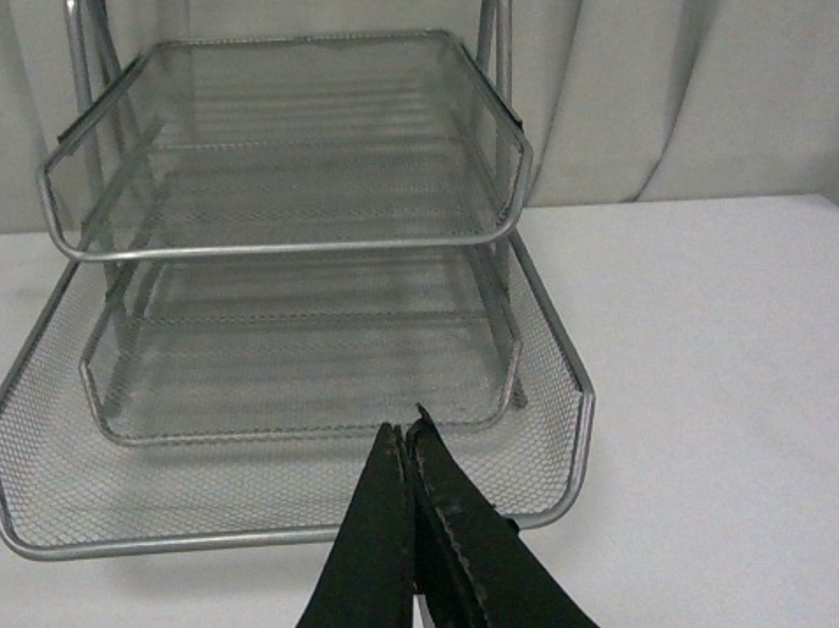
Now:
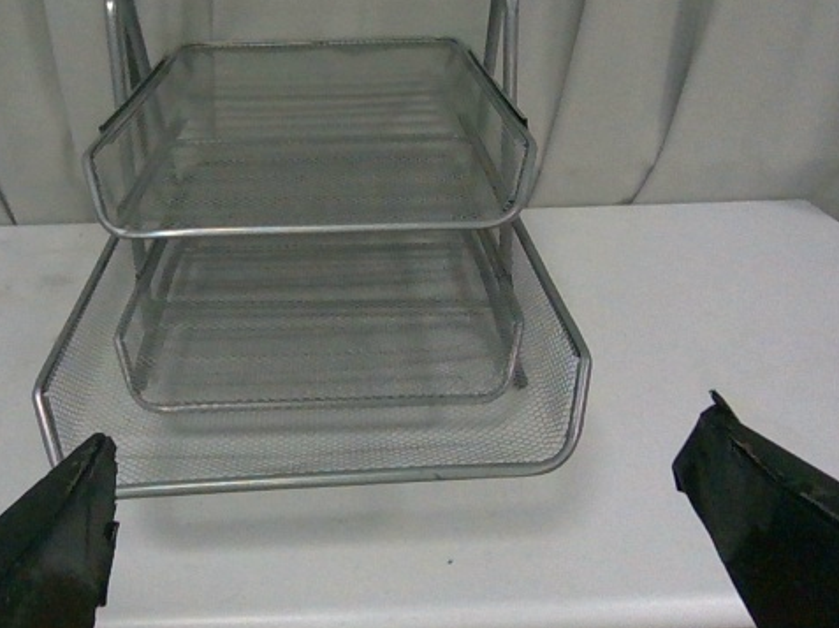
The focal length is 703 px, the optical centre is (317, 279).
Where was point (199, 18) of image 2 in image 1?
[175, 14]
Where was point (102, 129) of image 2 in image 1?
[61, 139]
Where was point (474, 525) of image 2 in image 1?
hidden
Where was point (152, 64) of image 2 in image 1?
[122, 64]
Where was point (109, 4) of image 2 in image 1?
[70, 2]
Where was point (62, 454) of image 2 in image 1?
[8, 511]
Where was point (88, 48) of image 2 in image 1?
[58, 48]
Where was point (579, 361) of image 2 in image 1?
[581, 396]
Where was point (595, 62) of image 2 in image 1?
[596, 54]
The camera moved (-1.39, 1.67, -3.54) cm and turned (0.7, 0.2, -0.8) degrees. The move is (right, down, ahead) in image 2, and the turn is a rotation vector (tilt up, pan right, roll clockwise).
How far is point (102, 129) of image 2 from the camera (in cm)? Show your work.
Same point in image 1: (61, 139)
Lens distortion: small
With the camera's turn undone = (61, 139) rotated by (-0.7, -0.2, 0.8) degrees = (61, 144)
Disparity in x = 61 - 102 = -41 px
Pixels from centre = 61 - 317 = -256 px
Depth = (focal length · move right - pixels from centre · move ahead) / disparity = (703 · (-1.39) - (-256) · (-3.54)) / (-41) = (-977.17 - 906.24) / (-41) = -1883.41 / (-41) = 45.9 cm
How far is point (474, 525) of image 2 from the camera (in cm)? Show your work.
Same point in image 1: hidden, so can't triangulate
Estimated depth ≈ 41.2 cm
